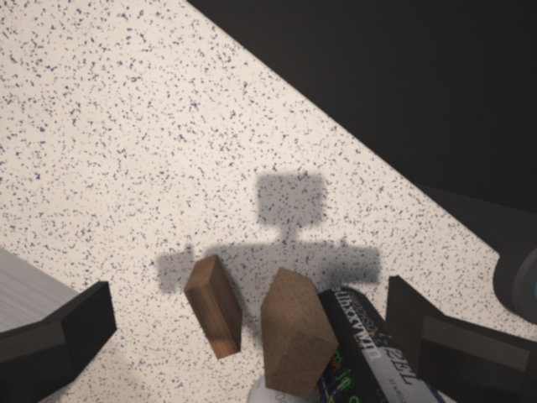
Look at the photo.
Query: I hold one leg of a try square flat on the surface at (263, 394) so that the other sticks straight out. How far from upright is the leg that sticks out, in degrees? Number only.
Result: 84
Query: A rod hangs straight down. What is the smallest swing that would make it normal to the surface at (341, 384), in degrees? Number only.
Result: 90
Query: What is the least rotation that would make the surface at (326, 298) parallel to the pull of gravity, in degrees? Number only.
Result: 0
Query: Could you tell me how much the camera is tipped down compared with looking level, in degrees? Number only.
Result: 75
